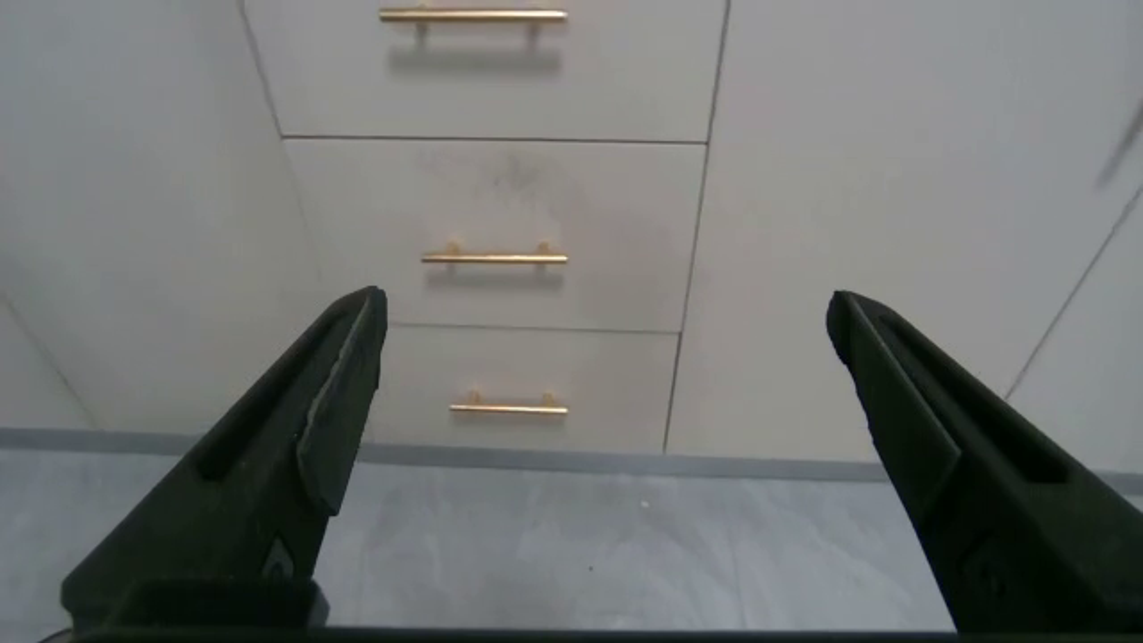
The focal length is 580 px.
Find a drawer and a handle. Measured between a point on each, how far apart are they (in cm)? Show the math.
Drawer: at (604, 77), depth ≈ 50.4 cm
Handle: at (474, 404), depth ≈ 78.0 cm
Offset across the image ≈ 35.9 cm
Depth offset = 78.0 - 50.4 = 27.6 cm
Total distance = √(offset across the image² + depth offset²) = √(35.9² + 27.6²) = 45.3 cm
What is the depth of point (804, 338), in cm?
68.4
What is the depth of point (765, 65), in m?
0.490
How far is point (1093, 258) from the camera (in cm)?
59.0
